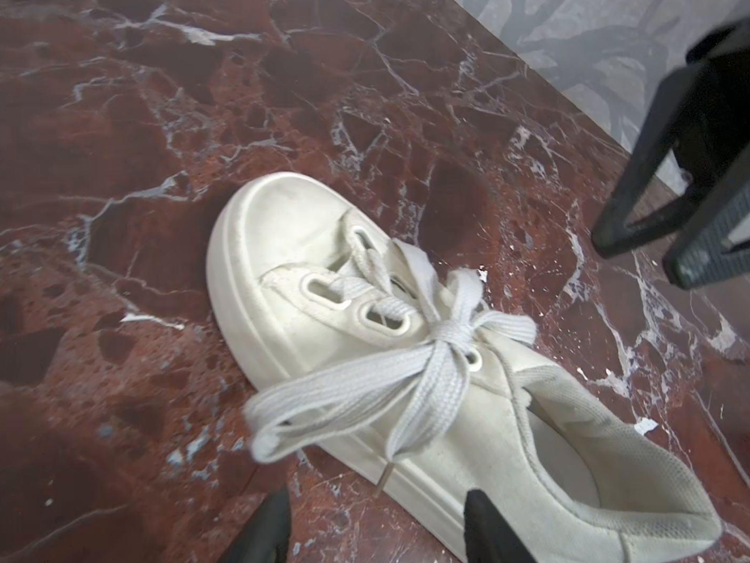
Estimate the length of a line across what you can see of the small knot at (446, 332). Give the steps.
Real span ≈ 1.8 cm
Edges: (430, 329), (473, 339)
Span in the image = √((473 - 430)² + (339 - 329)²) = 44 px
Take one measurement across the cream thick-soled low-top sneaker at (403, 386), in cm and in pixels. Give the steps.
Real span ≈ 22.2 cm
Edges: (207, 274), (693, 553)
Span in the image = √((693 - 207)² + (553 - 274)²) = 560 px
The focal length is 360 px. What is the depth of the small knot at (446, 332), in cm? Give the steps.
Depth = focal length × real span / span in the image = 360 × 1.8 / 44 = 14.7 cm
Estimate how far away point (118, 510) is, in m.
0.141
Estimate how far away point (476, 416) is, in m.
0.132
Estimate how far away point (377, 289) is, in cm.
16.3
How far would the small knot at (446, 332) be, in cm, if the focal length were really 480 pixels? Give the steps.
Depth = focal length × real span / span in the image = 480 × 1.8 / 44 = 19.6 cm
